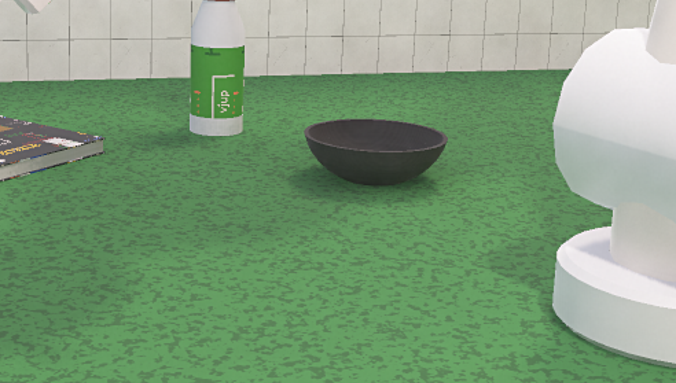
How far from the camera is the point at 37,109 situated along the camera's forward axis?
1.071 meters

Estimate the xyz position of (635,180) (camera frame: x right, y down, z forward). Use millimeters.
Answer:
(145, -6, 596)

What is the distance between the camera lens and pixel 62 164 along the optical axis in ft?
2.925

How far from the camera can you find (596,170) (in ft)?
2.022

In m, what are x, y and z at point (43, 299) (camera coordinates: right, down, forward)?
(-0.155, 0.057, 0.631)

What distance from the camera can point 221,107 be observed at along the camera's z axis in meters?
0.996

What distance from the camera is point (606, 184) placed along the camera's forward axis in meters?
0.617

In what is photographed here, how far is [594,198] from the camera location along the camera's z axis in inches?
25.16

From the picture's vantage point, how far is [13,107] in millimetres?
1072

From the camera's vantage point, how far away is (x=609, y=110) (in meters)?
0.603

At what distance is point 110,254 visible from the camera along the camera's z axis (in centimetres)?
70.5
